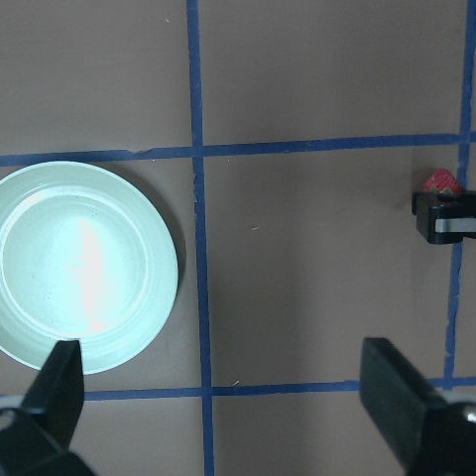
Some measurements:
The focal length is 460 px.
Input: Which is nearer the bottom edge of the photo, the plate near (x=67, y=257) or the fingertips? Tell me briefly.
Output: The fingertips are nearer the bottom of the photo than the plate near (x=67, y=257).
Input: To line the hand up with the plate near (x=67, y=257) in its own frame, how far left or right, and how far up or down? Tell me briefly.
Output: You'd move 5.1 inches to the left and 1.5 inches down.
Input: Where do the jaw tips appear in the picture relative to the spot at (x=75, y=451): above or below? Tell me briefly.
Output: In the picture, the jaw tips are above the spot at (x=75, y=451).
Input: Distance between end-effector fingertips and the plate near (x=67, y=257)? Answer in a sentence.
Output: The gap between the jaw tips and the plate is about 11.9 inches.
